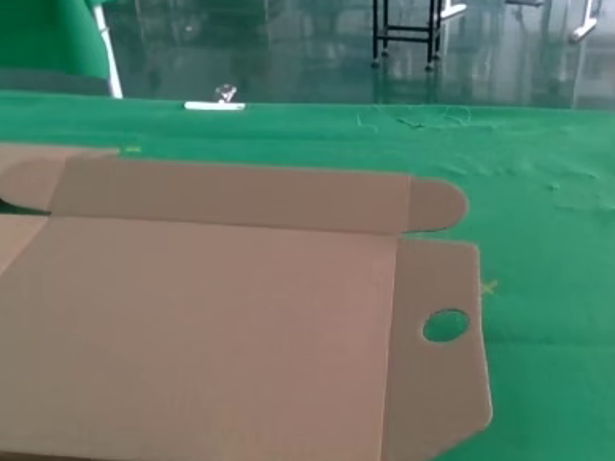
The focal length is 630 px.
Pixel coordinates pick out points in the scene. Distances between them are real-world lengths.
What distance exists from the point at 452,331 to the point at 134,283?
0.183 m

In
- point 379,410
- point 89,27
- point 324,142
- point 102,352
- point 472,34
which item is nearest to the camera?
point 379,410

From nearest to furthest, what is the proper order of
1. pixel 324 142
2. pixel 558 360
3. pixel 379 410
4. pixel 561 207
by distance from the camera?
pixel 379 410
pixel 558 360
pixel 561 207
pixel 324 142

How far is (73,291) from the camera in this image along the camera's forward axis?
1.184ft

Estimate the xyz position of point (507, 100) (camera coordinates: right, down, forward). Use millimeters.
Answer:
(839, -543, 2558)

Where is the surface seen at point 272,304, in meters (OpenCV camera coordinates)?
(-0.019, 0.041, 0.347)

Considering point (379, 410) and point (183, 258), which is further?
point (183, 258)

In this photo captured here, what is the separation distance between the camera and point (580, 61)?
2908mm

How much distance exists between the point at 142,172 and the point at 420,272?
205mm

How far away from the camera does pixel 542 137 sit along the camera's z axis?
0.651 m

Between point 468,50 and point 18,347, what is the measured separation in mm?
3091

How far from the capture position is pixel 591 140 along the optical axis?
637 millimetres

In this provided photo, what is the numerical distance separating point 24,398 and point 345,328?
0.157 metres

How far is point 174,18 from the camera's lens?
152.38 inches

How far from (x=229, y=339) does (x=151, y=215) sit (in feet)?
0.418

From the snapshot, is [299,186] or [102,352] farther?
[299,186]

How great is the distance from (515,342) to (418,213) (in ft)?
0.345

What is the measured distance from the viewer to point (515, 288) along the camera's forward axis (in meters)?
0.437

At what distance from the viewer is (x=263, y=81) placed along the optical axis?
9.569ft

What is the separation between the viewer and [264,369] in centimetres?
31.0

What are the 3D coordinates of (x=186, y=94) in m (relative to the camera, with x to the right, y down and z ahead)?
(-0.522, -0.593, 2.821)

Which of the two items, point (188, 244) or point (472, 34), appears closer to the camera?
point (188, 244)

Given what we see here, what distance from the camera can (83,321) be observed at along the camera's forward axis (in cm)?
34.1
